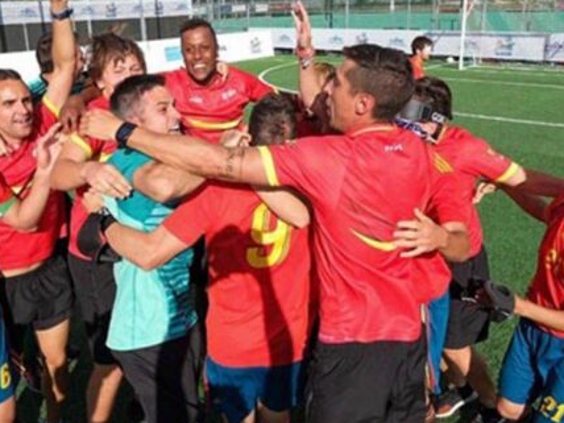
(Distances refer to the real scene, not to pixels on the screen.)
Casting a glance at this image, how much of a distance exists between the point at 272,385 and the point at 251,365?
0.68ft

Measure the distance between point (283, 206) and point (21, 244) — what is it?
2136mm

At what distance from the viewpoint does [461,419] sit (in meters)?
4.63

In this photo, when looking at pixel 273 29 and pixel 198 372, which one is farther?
pixel 273 29

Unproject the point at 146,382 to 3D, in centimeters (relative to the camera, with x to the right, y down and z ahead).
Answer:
(-69, 87, 322)

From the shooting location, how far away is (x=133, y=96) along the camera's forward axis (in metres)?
3.15

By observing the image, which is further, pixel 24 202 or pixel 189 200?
pixel 24 202

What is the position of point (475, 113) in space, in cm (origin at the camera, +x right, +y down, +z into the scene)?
(484, -245, 1620)

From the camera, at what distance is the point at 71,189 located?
3.28m

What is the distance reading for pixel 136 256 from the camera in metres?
2.85

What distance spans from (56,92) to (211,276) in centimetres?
214

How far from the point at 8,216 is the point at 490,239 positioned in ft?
20.1

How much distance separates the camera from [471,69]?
2560 centimetres

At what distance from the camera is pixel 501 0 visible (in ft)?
96.4

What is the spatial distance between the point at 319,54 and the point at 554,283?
3055 cm

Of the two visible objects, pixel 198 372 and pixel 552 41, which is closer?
pixel 198 372

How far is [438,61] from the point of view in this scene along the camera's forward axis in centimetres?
2925

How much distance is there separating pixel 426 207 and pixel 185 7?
1664 inches

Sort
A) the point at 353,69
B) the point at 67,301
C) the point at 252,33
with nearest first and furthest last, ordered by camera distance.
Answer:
the point at 353,69, the point at 67,301, the point at 252,33

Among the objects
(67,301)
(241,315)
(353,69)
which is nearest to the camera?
(353,69)

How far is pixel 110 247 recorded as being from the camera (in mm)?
3124

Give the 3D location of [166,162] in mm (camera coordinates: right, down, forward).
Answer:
(-486, -205, 2664)

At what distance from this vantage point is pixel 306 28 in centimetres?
520
